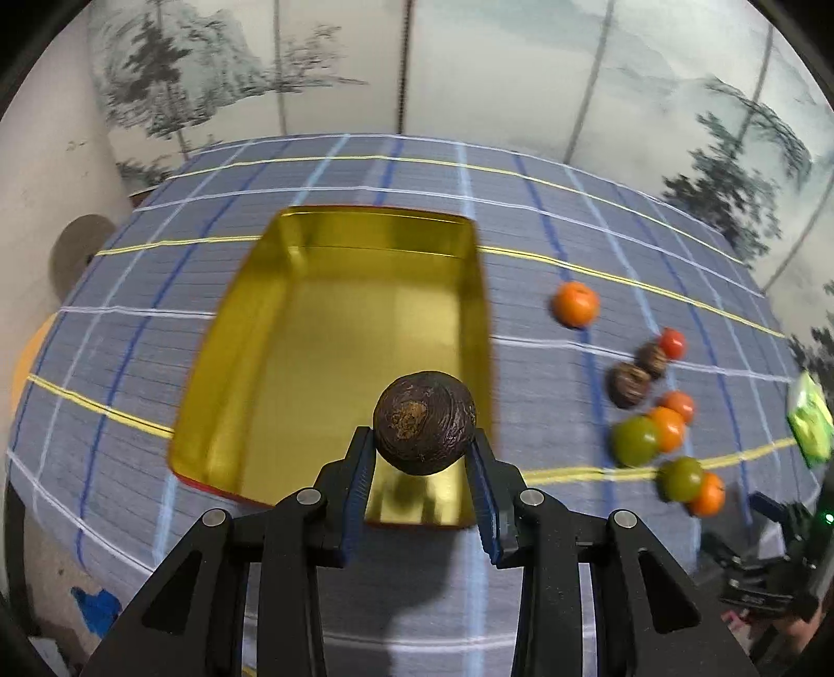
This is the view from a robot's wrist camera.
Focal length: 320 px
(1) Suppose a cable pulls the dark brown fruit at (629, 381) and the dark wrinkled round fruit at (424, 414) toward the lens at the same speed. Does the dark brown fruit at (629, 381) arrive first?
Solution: No.
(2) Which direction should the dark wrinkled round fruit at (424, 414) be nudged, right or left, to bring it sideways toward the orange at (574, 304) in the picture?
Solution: Right.
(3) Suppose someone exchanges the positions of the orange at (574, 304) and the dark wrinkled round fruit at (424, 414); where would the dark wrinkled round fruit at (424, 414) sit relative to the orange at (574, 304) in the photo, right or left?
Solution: Right.
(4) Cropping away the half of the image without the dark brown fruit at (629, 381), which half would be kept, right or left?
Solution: Right.
